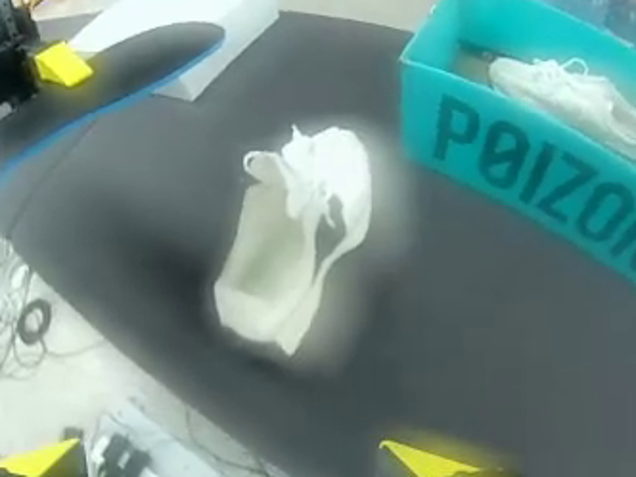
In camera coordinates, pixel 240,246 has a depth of 38 cm.
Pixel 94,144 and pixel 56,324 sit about 105 cm from each other.
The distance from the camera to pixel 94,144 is 64 cm.
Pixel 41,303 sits 138 cm from the camera.
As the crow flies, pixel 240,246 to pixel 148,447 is 90 cm.
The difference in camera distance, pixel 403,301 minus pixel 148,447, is -52 cm.
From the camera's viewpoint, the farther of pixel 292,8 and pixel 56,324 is pixel 292,8.
